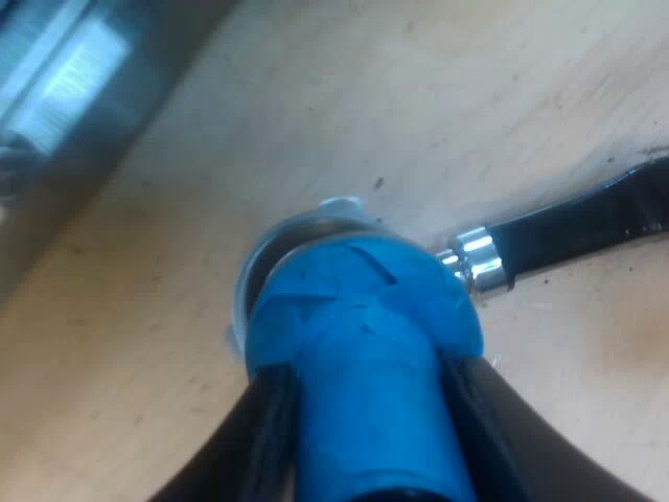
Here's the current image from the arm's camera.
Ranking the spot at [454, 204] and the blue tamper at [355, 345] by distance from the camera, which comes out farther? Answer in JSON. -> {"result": "spot at [454, 204]"}
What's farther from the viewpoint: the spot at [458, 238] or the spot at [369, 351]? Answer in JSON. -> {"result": "spot at [458, 238]"}
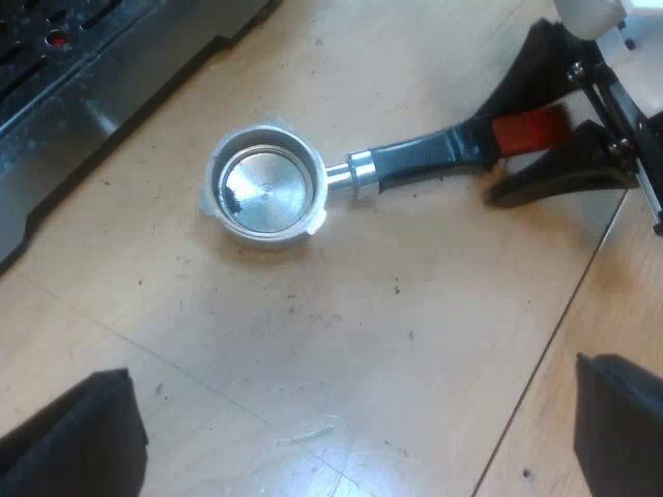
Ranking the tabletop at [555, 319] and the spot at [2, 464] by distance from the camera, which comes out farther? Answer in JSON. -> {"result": "tabletop at [555, 319]"}
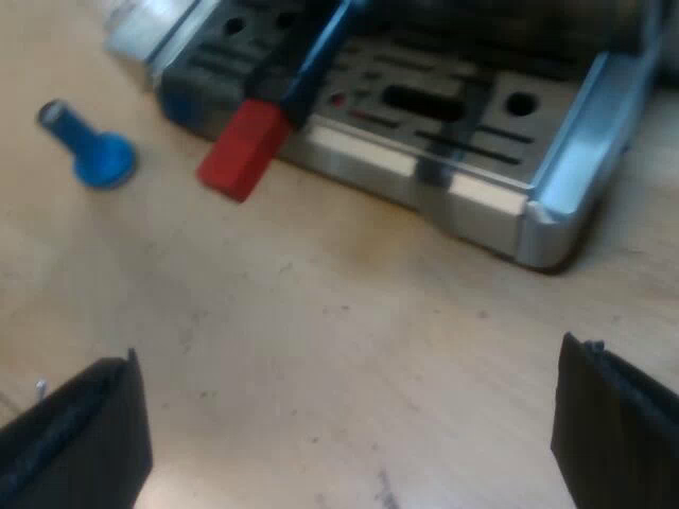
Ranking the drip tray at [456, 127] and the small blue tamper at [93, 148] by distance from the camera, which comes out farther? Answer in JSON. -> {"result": "small blue tamper"}
